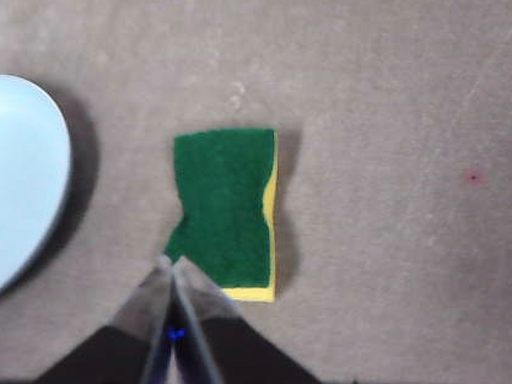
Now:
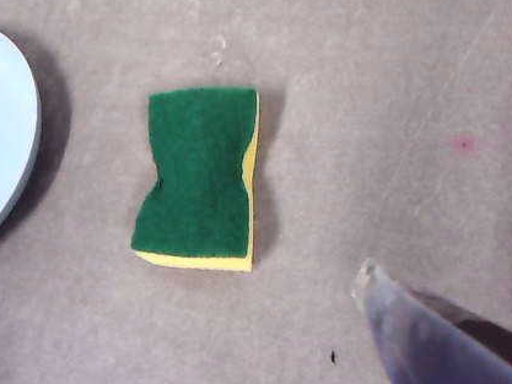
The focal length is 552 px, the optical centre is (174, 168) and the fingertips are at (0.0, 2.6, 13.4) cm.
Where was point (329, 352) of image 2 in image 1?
[351, 380]
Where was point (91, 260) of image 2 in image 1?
[120, 294]
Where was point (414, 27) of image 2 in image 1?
[420, 70]
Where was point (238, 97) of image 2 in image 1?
[258, 137]
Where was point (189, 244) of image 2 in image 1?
[214, 276]
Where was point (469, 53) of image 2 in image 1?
[473, 92]
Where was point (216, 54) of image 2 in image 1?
[235, 99]
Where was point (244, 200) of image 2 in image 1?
[266, 233]
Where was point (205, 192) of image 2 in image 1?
[228, 226]
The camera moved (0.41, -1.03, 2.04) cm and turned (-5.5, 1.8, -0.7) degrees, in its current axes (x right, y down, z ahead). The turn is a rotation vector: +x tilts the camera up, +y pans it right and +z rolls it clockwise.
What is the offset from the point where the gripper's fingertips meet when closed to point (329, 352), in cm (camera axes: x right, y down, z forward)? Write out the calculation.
Match in image 1: (351, 380)
Lens distortion: small
Corrected for the turn = (351, 380) rotated by (5.5, -1.8, 0.7) degrees = (325, 321)
Disparity in y = 321 - 352 = -31 px
Pixels from centre = 321 - 168 = 153 px
Depth = (focal length * move down - pixels from centre * move ahead) / disparity = (552 * (-1.03) - 153 * 2.04) / (-31) = (-568.56 - 312.12) / (-31) = -880.68 / (-31) = 28.4 cm
Right of the camera = (x - centre x) * depth / focal length = (329 - 174) * 28.4 / 552 = 8.0 cm
Down from the camera = (y - centre y) * depth / focal length = (352 - 168) * 28.4 / 552 = 9.5 cm
Offset = (right, down, depth) - fingertips = (8.0, 9.5, 28.4) - (0.0, 2.6, 13.4) = (8.0, 6.9, 15.0) cm
Would the fingertips close on that exact spot? no
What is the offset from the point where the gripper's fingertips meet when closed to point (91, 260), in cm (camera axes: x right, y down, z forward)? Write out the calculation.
Match in image 1: (120, 294)
Lens distortion: small
Corrected for the turn = (120, 294) rotated by (5.5, -1.8, 0.7) degrees = (102, 239)
Disparity in y = 239 - 260 = -21 px
Pixels from centre = 239 - 168 = 71 px
Depth = (focal length * move down - pixels from centre * move ahead) / disparity = (552 * (-1.03) - 71 * 2.04) / (-21) = (-568.56 - 144.84) / (-21) = -713.4 / (-21) = 34.0 cm
Right of the camera = (x - centre x) * depth / focal length = (91 - 174) * 34.0 / 552 = -5.1 cm
Down from the camera = (y - centre y) * depth / focal length = (260 - 168) * 34.0 / 552 = 5.7 cm
Offset = (right, down, depth) - fingertips = (-5.1, 5.7, 34.0) - (0.0, 2.6, 13.4) = (-5.1, 3.1, 20.6) cm
Would the fingertips close on that exact spot? no
